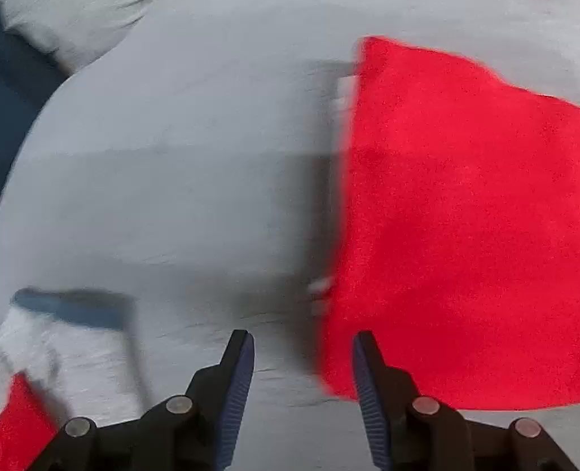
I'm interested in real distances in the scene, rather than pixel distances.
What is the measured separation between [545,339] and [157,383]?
0.733 ft

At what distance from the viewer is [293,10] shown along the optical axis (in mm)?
301

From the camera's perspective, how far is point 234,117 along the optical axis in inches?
10.08

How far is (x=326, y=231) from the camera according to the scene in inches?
7.91

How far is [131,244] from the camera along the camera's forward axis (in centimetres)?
22.8

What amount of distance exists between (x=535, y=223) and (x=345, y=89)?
0.16m

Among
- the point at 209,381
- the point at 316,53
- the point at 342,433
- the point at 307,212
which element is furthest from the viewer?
the point at 316,53

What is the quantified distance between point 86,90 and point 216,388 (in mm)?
379

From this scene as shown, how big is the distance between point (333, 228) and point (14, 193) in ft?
1.16

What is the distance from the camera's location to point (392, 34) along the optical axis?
26.0 centimetres

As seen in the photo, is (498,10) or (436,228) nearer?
(436,228)

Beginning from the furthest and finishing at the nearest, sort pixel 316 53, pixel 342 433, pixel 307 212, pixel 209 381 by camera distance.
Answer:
pixel 316 53 → pixel 307 212 → pixel 342 433 → pixel 209 381

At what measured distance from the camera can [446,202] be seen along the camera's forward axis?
175mm

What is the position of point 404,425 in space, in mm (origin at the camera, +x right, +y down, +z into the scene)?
(27, 45, 71)

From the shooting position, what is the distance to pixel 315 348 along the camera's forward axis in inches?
7.03

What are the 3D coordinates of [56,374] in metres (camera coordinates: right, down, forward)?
(-0.168, 0.096, 0.191)

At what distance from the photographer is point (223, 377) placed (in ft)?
0.30

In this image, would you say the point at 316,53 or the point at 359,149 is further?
the point at 316,53

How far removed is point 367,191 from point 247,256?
80mm

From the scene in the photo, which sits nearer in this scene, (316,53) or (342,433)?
(342,433)

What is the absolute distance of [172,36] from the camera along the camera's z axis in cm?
32.1

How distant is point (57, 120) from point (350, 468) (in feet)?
1.39

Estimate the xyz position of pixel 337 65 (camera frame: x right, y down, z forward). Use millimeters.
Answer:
(37, -138, 255)
